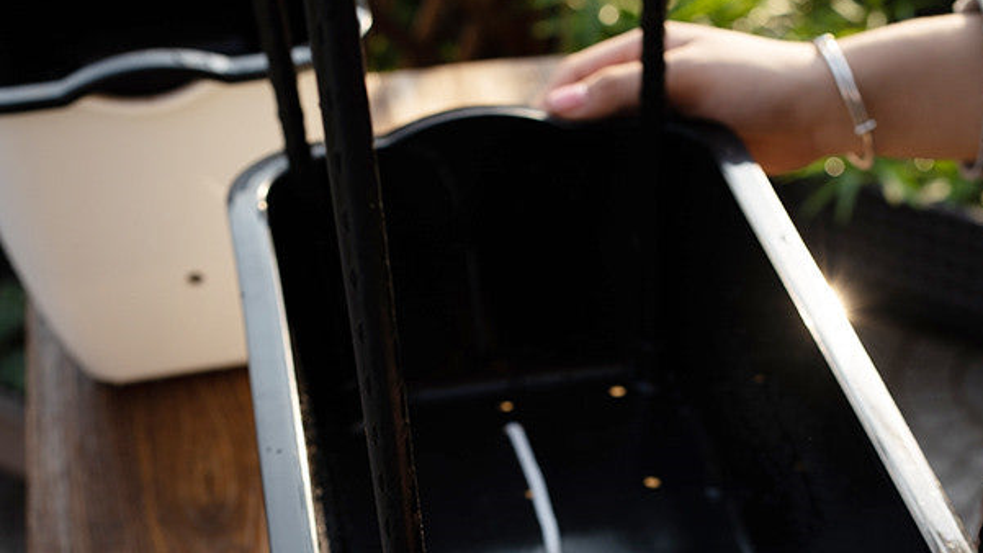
Question: What's the length of the vector from the black plastic planter insert at 578,516 to the silver bangle bracelet at 849,98 in cm? A rough figure will do.
Answer: 20 cm

Question: How long is the silver bangle bracelet at 849,98 from one end to the other in cm? A rough figure will do.
Answer: 6 cm

Question: From this vantage point, how far off is the silver bangle bracelet at 849,98 in cm? A rough figure will do.
Answer: 75 cm

